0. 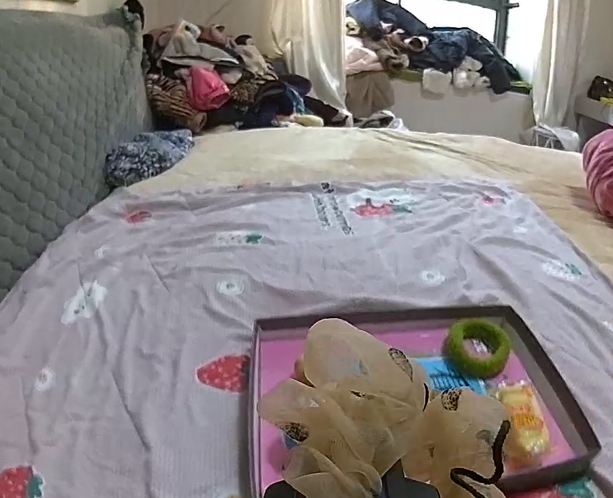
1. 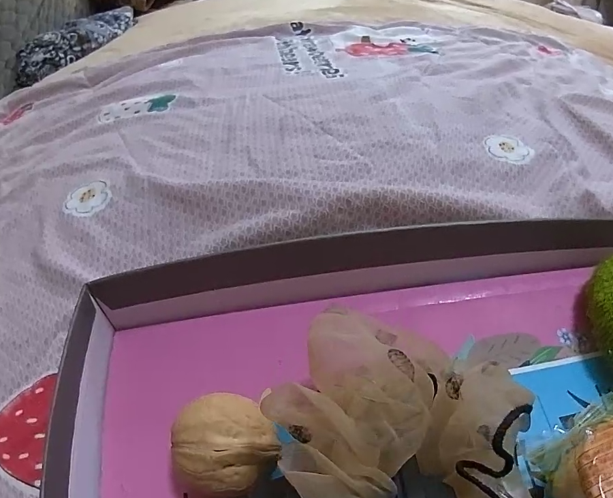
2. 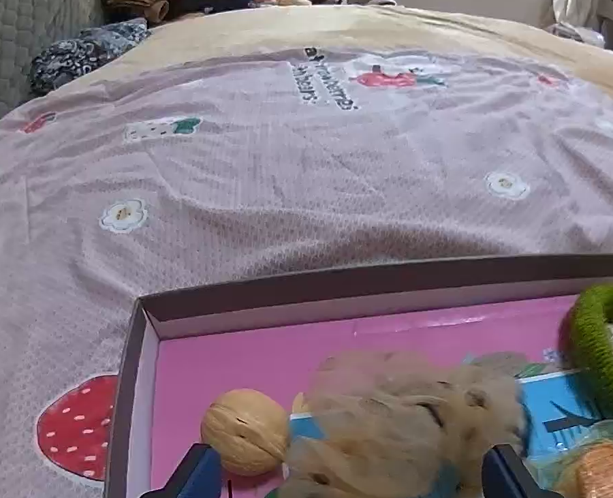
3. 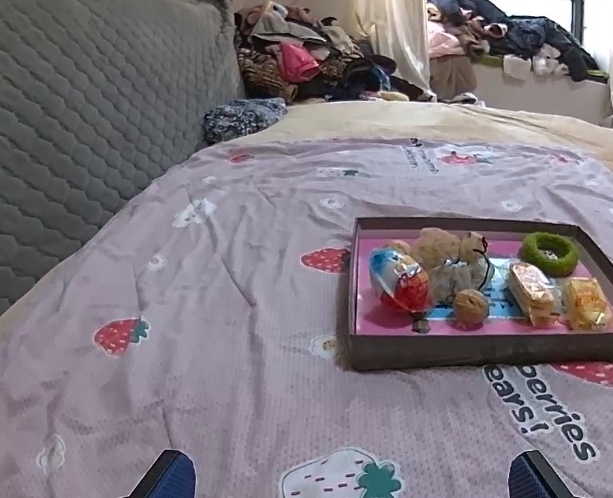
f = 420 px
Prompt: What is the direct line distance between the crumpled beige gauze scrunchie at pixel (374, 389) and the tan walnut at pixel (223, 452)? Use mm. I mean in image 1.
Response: 50 millimeters

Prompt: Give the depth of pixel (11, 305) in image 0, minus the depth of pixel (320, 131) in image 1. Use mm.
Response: 252 millimeters

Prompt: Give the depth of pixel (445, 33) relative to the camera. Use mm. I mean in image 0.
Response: 2680 millimeters

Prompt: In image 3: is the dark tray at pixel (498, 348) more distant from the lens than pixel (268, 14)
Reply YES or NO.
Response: NO

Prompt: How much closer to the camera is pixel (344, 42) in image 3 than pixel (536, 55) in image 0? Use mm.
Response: 479 millimeters

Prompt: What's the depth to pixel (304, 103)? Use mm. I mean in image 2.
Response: 411 millimeters

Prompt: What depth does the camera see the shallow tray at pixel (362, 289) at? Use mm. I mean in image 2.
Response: 198 millimeters

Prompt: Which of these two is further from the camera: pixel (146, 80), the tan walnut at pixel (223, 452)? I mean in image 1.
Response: pixel (146, 80)

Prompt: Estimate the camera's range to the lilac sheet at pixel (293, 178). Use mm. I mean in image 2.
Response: 293 millimeters

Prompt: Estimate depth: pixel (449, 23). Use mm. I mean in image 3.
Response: 2485 millimeters

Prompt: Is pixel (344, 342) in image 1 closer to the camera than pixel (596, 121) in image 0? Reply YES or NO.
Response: YES

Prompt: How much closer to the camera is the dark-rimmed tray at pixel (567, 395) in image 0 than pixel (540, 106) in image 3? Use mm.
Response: 2204 millimeters

